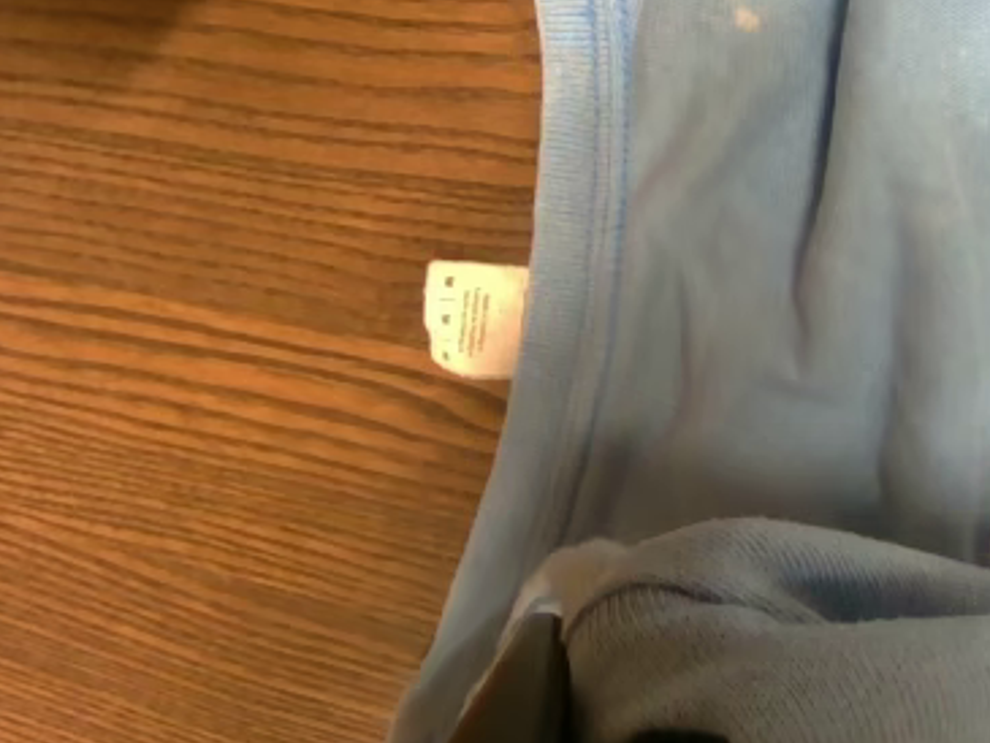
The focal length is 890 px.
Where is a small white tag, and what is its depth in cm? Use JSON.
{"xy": [476, 291], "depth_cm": 20.6}
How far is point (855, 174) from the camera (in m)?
0.179
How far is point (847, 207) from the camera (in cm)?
18.0
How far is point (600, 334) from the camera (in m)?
0.193
